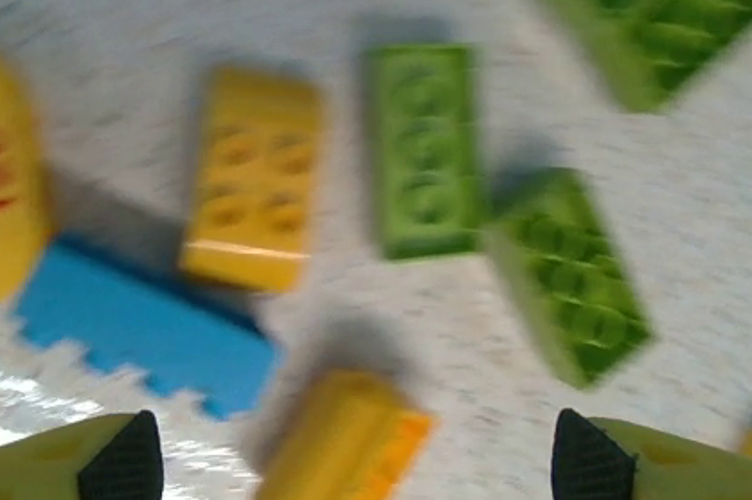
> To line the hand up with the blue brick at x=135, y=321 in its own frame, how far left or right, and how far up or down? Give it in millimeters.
Left by 54 mm; down by 31 mm.
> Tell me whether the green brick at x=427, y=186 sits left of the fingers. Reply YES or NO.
NO.
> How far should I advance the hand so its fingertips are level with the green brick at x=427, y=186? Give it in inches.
4.7 in.
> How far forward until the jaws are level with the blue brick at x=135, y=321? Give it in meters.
0.068 m.
